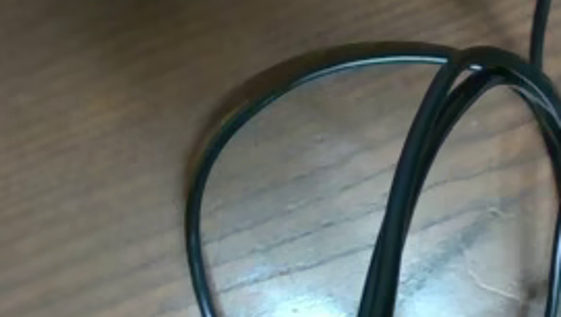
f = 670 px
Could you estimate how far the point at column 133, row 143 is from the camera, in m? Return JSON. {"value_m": 0.206}
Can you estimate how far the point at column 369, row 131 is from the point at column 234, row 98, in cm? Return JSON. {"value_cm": 4.2}
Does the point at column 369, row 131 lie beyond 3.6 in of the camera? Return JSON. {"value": true}
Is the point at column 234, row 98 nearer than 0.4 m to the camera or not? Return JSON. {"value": true}
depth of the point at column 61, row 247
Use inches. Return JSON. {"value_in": 8.2}
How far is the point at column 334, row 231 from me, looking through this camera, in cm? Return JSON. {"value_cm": 20.8}
